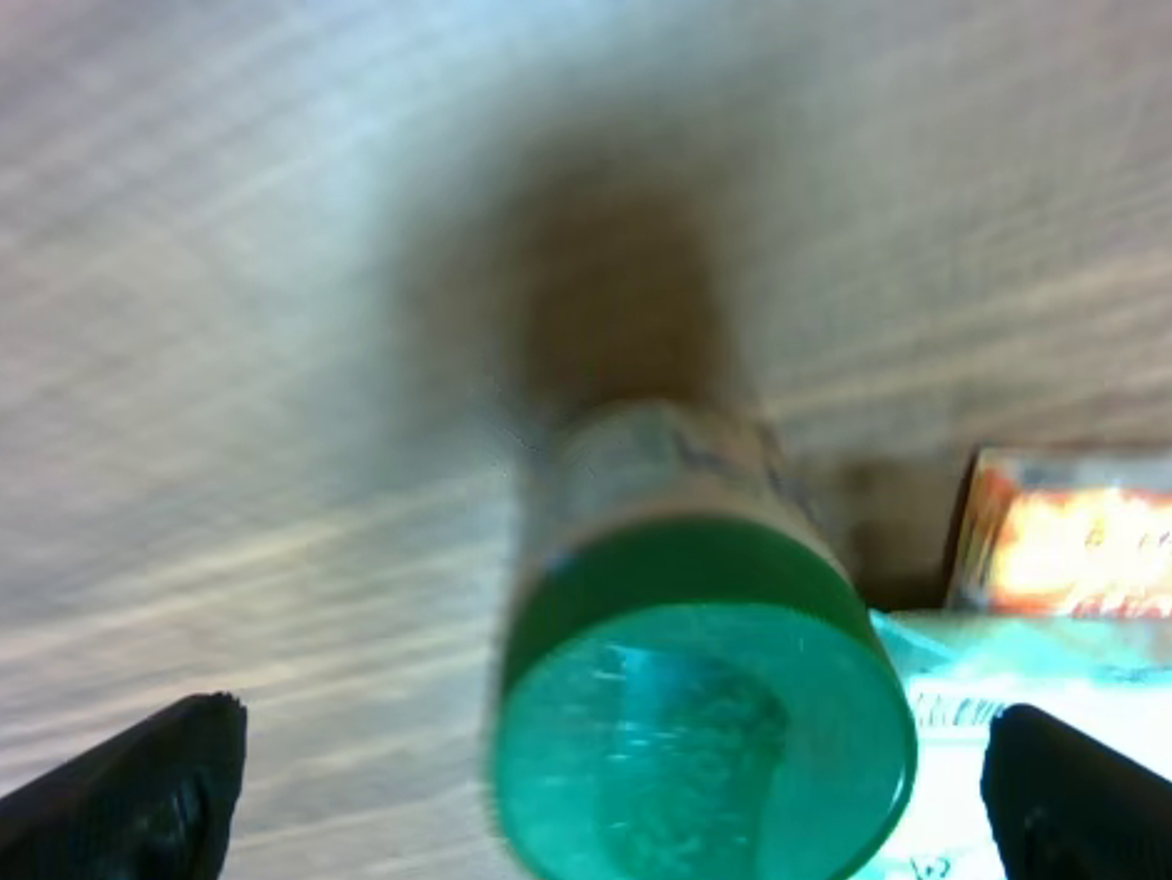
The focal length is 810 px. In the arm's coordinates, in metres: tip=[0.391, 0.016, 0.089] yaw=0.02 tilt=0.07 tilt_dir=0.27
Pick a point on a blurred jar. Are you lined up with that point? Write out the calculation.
Blurred jar: pixel (686, 711)
Spot straight below the gripper: (613, 695)
Error right in the picture: about 0.009 m
Error up in the picture: about -0.002 m
Picture right, in the arm's axes = (cos(yaw), sin(yaw)) = (cos(0.02), sin(0.02)) = (1.000, 0.020)
Picture up, in the arm's axes = (-sin(yaw), cos(yaw)) = (-0.020, 1.000)
Move = error right * picture right + error up * picture up = 0.009 * (1.000, 0.020) + (-0.002) * (-0.020, 1.000) = (0.009, -0.002) m
New position = tip + move = (0.391, 0.016) + (0.009, -0.002) = (0.400, 0.014) m
Distance to move = sqrt(0.009^2 + (-0.002)^2) = 0.009 m
Lined up (within 0.02 m)? 0.009 < 0.02, so yes
